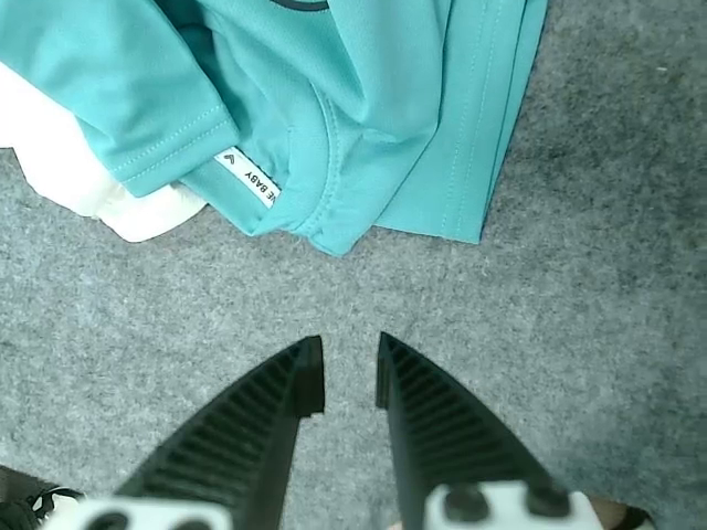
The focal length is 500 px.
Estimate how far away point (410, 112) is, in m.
0.207
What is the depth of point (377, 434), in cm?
25.7
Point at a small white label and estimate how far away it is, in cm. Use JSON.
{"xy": [232, 159], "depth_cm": 23.1}
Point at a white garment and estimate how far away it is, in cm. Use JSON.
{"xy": [62, 170], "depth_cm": 21.6}
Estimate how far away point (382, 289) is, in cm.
24.3
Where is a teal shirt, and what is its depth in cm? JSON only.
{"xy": [373, 107], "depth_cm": 19.9}
